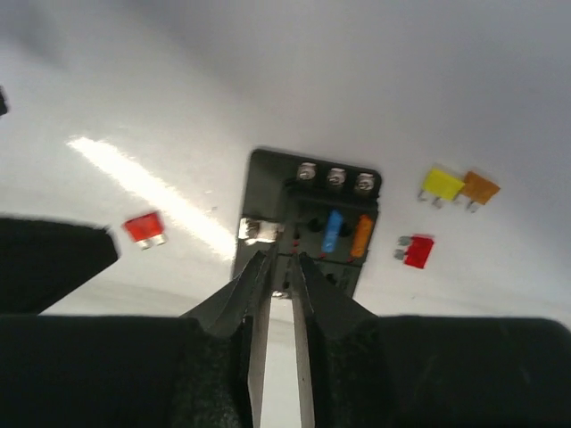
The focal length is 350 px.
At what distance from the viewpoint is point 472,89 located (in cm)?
16.8

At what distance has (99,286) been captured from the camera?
0.702ft

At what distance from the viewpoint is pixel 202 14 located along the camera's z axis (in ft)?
0.507

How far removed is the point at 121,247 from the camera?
0.665 feet

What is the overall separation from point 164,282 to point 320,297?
0.148m

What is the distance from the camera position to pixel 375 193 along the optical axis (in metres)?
0.183

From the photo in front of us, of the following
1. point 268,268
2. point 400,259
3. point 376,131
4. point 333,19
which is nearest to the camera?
point 268,268

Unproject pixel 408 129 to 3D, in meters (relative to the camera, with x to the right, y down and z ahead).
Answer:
(0.060, -0.044, 0.176)

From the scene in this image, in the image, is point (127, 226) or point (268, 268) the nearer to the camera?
point (268, 268)

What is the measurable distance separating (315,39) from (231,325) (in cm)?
13.7

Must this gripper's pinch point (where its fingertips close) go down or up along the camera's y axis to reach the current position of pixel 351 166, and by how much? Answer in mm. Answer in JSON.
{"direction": "up", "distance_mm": 44}

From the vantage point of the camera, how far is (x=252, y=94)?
168 mm

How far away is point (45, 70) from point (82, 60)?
0.75 inches

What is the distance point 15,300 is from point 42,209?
138mm

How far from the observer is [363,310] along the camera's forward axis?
3.35 inches

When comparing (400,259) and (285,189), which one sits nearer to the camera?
(285,189)

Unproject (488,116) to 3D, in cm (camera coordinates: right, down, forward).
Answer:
(10.0, -5.0, 17.3)

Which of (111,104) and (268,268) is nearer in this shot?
(268,268)

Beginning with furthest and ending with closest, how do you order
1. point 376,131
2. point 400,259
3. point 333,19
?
point 400,259, point 376,131, point 333,19

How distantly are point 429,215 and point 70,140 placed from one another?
0.639 ft

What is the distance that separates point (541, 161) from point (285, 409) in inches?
9.16

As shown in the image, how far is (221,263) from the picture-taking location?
8.16 inches

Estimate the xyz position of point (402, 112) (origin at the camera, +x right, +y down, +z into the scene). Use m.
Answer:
(0.057, -0.051, 0.172)

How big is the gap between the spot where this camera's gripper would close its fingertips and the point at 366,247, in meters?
0.056

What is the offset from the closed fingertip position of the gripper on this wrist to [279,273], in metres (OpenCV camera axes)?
(0.001, 0.013, 0.039)

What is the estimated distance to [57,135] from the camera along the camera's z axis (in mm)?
176

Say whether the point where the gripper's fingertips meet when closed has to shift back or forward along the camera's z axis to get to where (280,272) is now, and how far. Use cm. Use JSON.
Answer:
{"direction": "forward", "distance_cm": 3.9}
